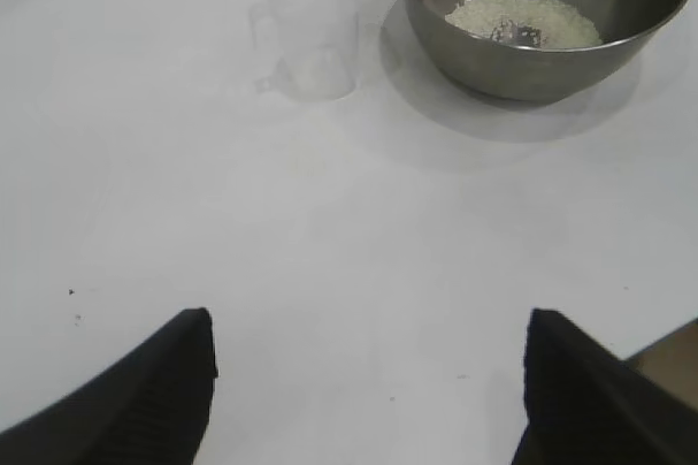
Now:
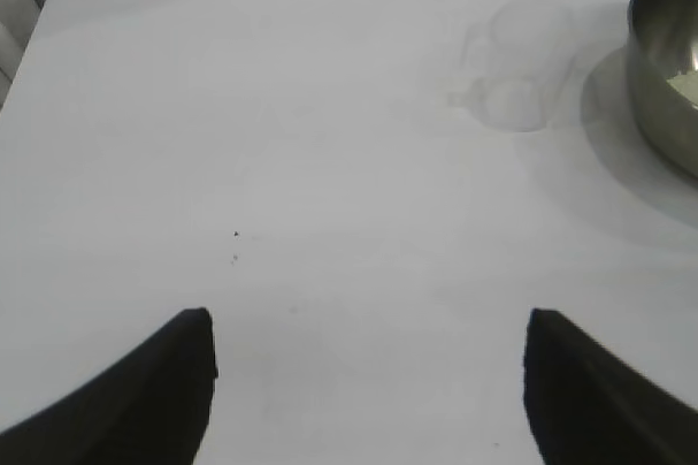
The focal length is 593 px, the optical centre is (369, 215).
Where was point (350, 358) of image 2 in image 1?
[234, 371]
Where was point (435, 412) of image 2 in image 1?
[332, 390]
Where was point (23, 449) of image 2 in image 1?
on the gripper
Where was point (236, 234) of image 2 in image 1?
[71, 292]
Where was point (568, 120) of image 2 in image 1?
[373, 75]
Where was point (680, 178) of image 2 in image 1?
[483, 101]
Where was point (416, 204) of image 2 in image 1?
[255, 198]
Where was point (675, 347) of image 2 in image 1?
[521, 251]
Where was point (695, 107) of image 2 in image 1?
[472, 34]
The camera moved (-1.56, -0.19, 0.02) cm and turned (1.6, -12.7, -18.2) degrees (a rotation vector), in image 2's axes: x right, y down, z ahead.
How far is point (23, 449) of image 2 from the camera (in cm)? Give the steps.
In image 1: it moves with the camera, so can't triangulate
Depth by eye ~ 7.2 cm
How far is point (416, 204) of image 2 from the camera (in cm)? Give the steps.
In image 1: (255, 198)
Lens distortion: small
Without the rotation = (255, 198) rotated by (-1.6, 12.7, 18.2) degrees = (394, 201)
Parallax in x = 394 - 416 = -22 px
Pixels from centre = 394 - 369 = 25 px
Depth = (focal length * move right - pixels from centre * move ahead) / parallax = (593 * (-1.56) - 25 * 0.02) / (-22) = (-925.08 - 0.5) / (-22) = -925.58 / (-22) = 42.1 cm
